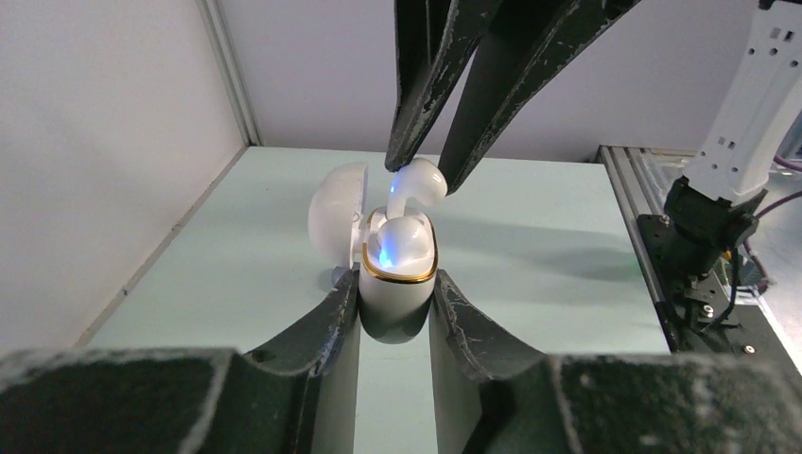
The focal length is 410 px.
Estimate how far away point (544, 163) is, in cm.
76.1
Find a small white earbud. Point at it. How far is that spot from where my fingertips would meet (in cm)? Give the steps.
Where the fingertips would meet: pixel (399, 279), depth ≈ 14.9 cm
Small white earbud: pixel (419, 182), depth ≈ 13.6 cm
Ahead = object depth − fingertip depth = 13.6 − 14.9 = -1.3 cm
Right of the fingertips ≈ 0.7 cm
Down from the fingertips ≈ -3.4 cm
Straight-line distance = √(ahead² + right² + down²) = √((-1.3)² + 0.7² + (-3.4)²) = 3.7 cm
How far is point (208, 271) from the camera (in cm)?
59.3
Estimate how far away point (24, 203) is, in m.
0.453
